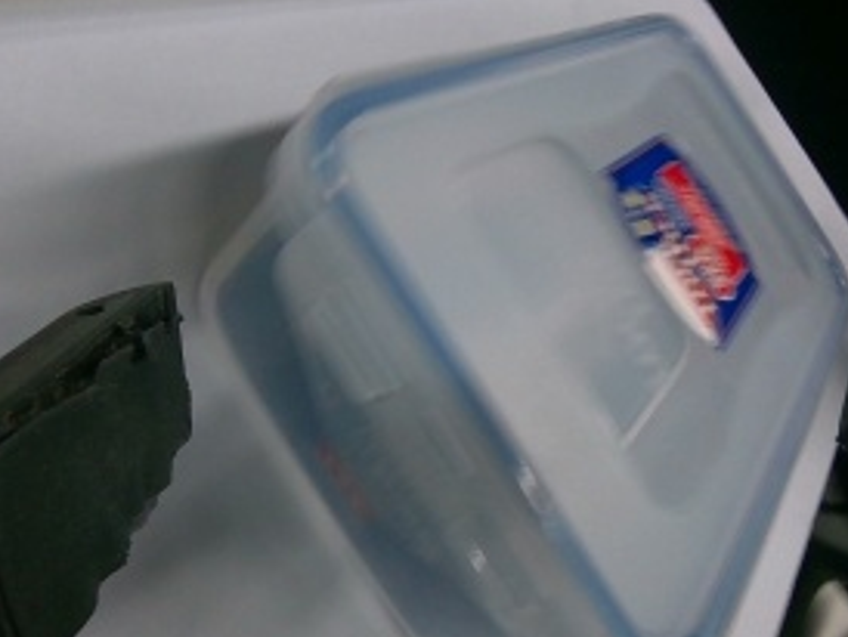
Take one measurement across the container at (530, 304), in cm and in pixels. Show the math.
Actual size ≈ 12.4 cm
Edges: (387, 72), (729, 617)
Apparent size = √((729 - 387)² + (617 - 72)²) = 643 px
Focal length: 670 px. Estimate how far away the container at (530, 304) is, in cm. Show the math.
Distance = focal length · actual size / apparent size = 670 · 12.4 / 643 = 12.9 cm
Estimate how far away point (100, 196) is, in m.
0.159
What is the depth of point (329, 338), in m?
0.118
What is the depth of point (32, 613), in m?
0.060
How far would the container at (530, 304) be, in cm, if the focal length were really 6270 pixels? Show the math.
Distance = focal length · actual size / apparent size = 6270 · 12.4 / 643 = 120.9 cm
